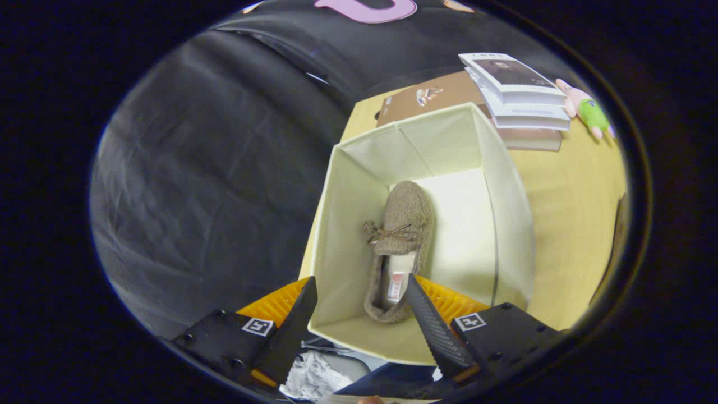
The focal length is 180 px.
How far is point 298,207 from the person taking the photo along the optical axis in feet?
2.248

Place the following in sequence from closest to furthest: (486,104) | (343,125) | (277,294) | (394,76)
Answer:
1. (277,294)
2. (486,104)
3. (394,76)
4. (343,125)

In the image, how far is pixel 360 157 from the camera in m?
0.278

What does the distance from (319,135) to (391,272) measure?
0.727m

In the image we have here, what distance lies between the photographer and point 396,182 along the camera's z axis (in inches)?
13.28

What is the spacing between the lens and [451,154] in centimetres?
23.6

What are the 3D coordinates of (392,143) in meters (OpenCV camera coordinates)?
(0.040, -0.104, 0.238)

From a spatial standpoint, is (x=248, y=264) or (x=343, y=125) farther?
(x=343, y=125)

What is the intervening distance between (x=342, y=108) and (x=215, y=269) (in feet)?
3.161

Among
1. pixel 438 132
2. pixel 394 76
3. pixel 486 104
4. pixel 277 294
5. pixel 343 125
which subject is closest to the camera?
pixel 277 294

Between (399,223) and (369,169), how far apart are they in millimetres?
117

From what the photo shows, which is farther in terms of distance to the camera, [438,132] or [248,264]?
[248,264]

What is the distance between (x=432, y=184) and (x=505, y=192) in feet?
0.530

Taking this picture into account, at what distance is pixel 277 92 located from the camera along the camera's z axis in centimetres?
53.8

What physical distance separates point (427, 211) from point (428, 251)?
0.070m

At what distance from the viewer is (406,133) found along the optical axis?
0.704 ft

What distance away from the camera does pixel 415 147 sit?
0.237m

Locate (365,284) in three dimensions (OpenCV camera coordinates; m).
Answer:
(0.002, 0.130, 0.257)

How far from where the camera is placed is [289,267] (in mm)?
643

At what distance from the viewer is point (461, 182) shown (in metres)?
0.270

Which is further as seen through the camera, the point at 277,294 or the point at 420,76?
the point at 420,76

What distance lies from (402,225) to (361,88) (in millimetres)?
833

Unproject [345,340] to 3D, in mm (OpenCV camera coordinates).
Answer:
(-18, 154, 141)
